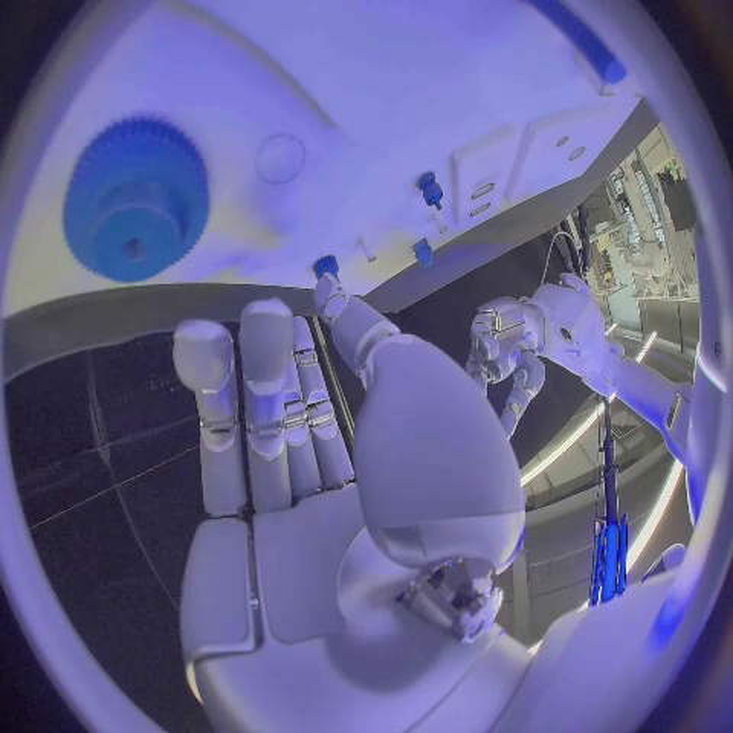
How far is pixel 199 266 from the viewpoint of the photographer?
10.0 cm

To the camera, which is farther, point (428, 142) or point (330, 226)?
point (330, 226)

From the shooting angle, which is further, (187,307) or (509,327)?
(509,327)

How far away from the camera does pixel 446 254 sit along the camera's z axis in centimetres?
31.9

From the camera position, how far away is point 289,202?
0.097 metres

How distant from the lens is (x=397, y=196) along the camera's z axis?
0.131 metres

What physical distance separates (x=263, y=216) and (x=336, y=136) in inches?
2.06

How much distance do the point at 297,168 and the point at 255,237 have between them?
46 mm

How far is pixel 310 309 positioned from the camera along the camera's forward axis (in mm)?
290

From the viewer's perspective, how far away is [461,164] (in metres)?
0.103

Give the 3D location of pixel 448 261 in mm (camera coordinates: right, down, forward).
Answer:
(177, -166, 369)

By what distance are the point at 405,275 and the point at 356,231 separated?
209 millimetres

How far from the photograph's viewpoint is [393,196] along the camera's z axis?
0.425 ft

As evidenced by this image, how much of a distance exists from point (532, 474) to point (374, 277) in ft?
9.007

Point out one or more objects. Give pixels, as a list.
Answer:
- blue gear [136, 200]

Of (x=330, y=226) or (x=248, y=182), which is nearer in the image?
(x=248, y=182)

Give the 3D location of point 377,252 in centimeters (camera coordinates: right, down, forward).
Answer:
(2.0, -9.9, 21.2)

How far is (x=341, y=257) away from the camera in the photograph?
0.613ft
